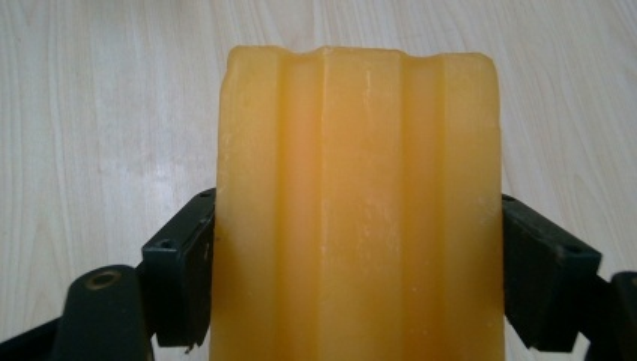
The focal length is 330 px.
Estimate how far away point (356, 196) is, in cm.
7.3
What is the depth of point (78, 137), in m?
0.210
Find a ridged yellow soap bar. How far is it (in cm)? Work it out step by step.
Position in the image: (358, 203)
Edge pixels: (215, 203), (501, 203)
Span in pixels = 501 - 215 = 286 px
True span ≈ 6.6 cm
Distance from the camera = focal length * true span / span in pixels = 330 * 6.6 / 286 = 7.6 cm
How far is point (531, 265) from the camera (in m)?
0.069
